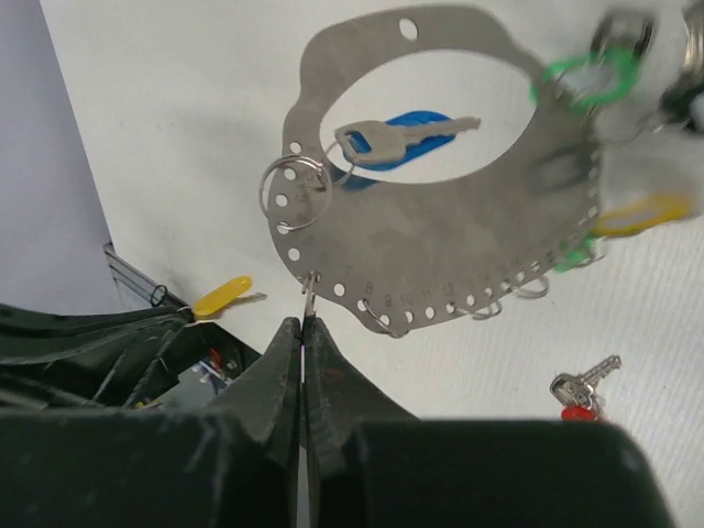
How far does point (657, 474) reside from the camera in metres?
0.312

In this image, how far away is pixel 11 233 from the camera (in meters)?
0.718

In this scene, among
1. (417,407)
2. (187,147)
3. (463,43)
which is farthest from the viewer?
(187,147)

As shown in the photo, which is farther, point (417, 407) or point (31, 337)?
point (417, 407)

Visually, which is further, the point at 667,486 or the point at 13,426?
the point at 667,486

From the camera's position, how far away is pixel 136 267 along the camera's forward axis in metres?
0.790

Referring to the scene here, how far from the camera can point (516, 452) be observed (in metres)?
0.033

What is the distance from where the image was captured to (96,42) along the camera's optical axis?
0.557 metres

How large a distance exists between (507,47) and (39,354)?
0.328 meters

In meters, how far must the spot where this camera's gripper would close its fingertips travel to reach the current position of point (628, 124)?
0.195

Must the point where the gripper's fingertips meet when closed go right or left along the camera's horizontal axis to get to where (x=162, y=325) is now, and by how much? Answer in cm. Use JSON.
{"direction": "left", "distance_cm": 12.2}

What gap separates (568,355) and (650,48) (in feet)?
0.595

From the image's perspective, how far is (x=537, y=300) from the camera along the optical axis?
1.036 feet

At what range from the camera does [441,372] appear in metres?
0.401

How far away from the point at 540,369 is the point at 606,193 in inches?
5.22

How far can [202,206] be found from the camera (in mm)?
548

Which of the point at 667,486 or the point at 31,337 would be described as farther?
the point at 667,486

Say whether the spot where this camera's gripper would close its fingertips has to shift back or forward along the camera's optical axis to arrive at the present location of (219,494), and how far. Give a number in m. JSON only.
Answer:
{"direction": "back", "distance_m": 0.118}

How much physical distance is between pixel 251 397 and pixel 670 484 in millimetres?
332

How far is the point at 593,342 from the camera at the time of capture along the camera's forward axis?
0.303 meters

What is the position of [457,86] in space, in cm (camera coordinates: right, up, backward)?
(6.1, 10.5, -28.8)

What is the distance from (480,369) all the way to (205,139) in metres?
0.349

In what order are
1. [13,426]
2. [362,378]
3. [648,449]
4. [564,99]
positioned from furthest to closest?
[648,449]
[564,99]
[362,378]
[13,426]

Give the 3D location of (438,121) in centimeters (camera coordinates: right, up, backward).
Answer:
(5.3, 9.0, -30.6)

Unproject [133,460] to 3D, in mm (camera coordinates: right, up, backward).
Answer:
(-14, -13, -30)

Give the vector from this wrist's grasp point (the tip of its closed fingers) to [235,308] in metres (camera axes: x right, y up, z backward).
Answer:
(-0.134, -0.038, -0.448)
